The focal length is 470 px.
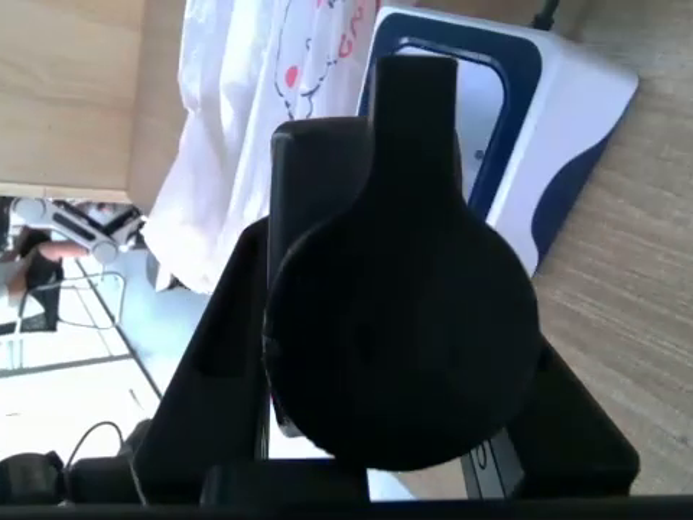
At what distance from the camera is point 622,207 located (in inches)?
8.25

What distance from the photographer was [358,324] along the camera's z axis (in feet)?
0.202

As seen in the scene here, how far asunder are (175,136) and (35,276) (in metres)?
2.526

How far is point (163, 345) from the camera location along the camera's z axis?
2458 millimetres

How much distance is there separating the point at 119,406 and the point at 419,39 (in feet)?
9.098

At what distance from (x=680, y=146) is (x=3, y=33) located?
2.201ft

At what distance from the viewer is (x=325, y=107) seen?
0.251 metres

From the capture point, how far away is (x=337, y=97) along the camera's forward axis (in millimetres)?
253

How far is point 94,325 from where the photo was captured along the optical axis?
2.905 metres

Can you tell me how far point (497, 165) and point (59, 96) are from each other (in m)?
0.614

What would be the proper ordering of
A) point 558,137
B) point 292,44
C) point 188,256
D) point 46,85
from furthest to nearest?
1. point 46,85
2. point 188,256
3. point 292,44
4. point 558,137

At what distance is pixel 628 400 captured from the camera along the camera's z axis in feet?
0.683

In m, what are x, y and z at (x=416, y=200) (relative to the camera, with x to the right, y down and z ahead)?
(0.009, -0.008, 0.062)

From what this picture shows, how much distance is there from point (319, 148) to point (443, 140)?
36 millimetres

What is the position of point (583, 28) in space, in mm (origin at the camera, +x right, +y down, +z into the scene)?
(107, -105, 221)

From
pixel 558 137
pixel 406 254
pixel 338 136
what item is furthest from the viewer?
pixel 558 137

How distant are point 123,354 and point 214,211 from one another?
9.135ft

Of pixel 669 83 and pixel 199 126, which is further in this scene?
pixel 199 126

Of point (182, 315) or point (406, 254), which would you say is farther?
point (182, 315)

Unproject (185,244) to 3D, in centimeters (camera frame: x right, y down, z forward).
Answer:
(-12.9, -1.3, 36.9)

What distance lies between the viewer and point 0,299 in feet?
7.444

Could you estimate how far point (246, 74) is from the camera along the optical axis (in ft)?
1.143

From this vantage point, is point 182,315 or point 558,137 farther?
point 182,315
